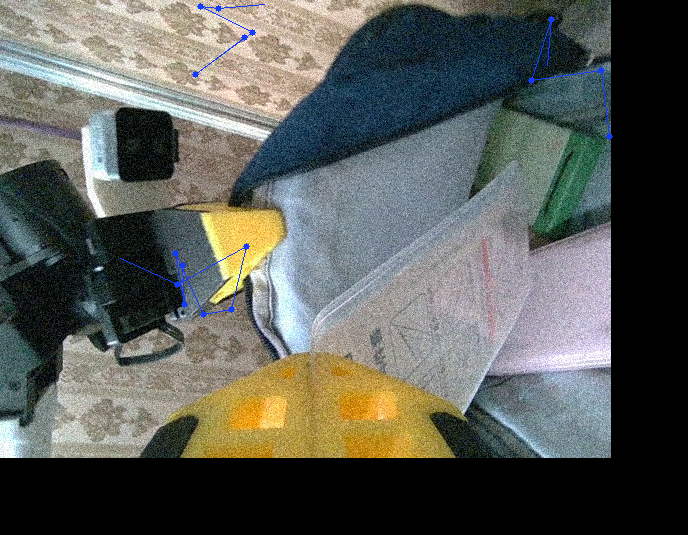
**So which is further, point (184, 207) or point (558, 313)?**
point (558, 313)

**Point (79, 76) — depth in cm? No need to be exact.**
70

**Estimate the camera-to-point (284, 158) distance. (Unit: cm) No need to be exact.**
18

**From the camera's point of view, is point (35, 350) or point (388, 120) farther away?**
point (35, 350)

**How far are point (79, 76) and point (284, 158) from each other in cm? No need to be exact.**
71

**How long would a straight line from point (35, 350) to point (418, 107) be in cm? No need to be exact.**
28

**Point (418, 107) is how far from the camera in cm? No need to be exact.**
21

